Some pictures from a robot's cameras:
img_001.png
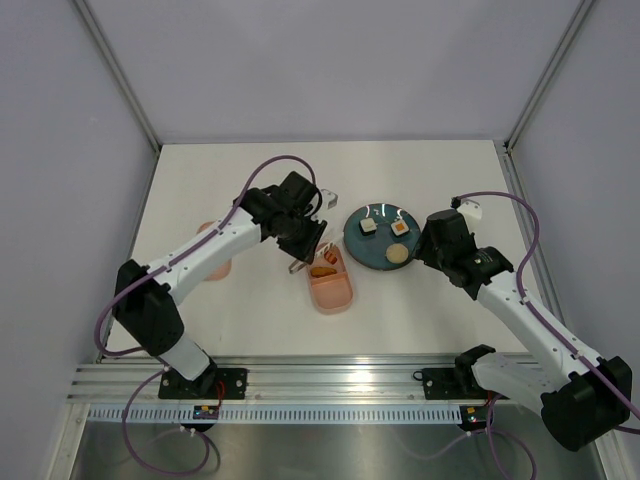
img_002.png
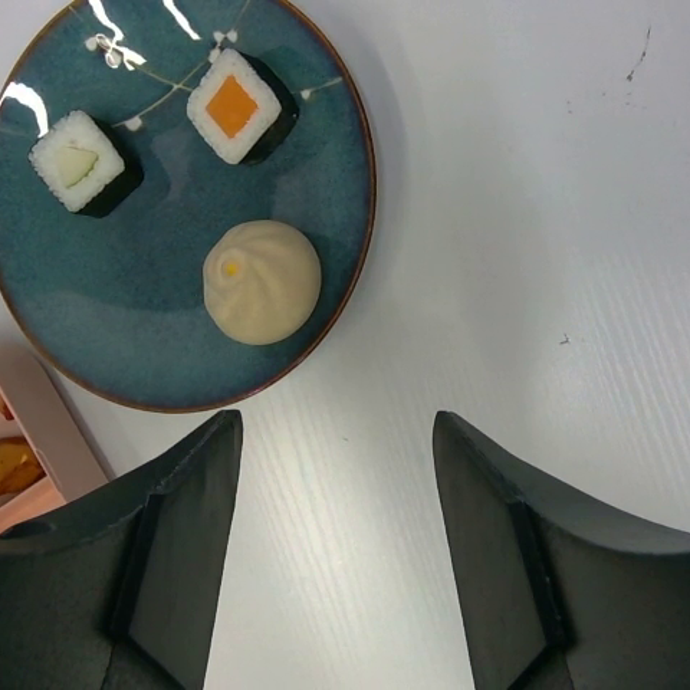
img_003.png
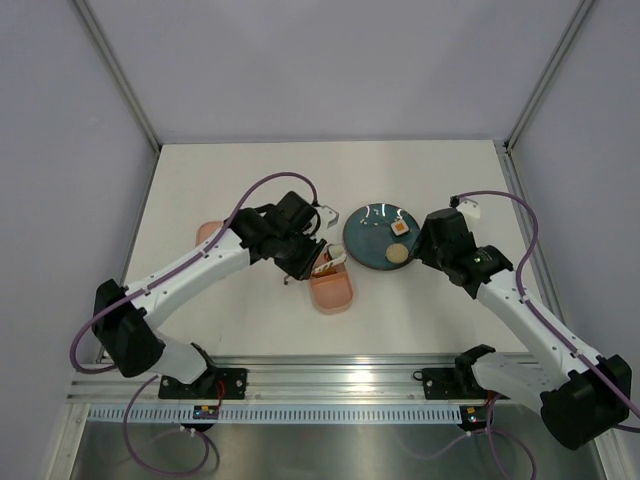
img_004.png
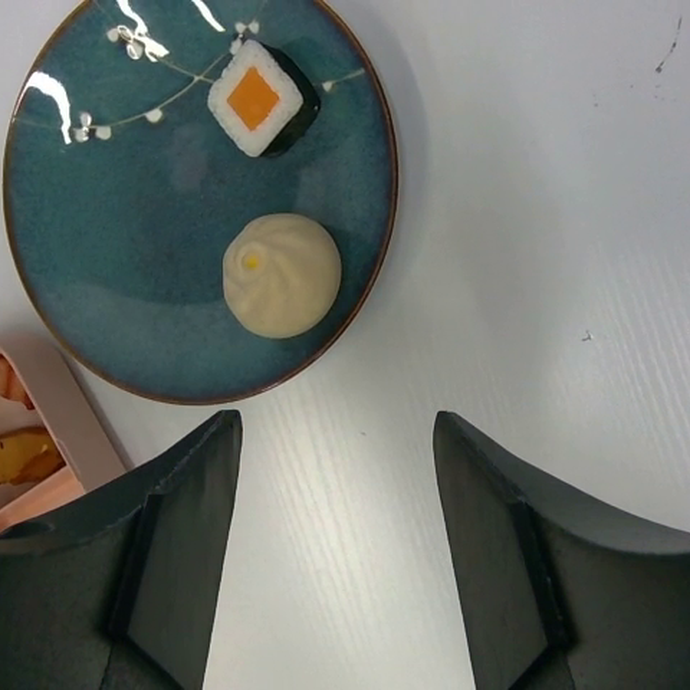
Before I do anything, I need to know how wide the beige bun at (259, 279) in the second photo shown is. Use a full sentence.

The real width of the beige bun at (259, 279) in the second photo shown is roughly 2 inches.

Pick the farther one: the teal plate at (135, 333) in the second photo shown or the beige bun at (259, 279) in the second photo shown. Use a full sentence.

Checking the teal plate at (135, 333) in the second photo shown against the beige bun at (259, 279) in the second photo shown, the farther from the camera turns out to be the teal plate.

